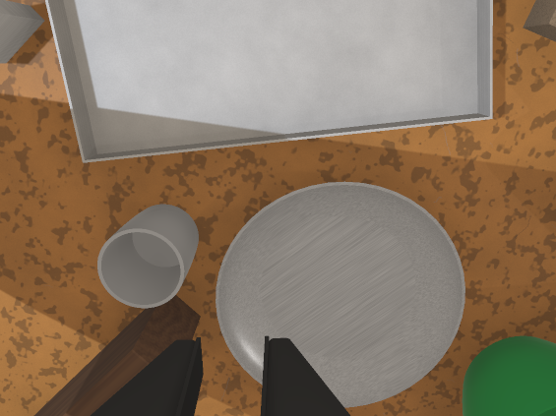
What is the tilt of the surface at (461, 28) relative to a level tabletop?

Roughly 0°

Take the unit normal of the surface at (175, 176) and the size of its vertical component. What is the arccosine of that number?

Roughly 0°

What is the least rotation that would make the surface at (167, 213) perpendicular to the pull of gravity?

Roughly 87°

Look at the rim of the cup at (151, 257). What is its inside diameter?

Roughly 4.9 centimeters

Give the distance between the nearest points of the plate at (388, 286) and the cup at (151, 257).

Roughly 2.0 centimeters

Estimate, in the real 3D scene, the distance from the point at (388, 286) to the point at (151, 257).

Roughly 17.8 centimeters

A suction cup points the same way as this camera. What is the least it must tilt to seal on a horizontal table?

Roughly 17°

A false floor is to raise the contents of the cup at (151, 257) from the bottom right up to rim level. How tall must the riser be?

Roughly 5.4 centimeters

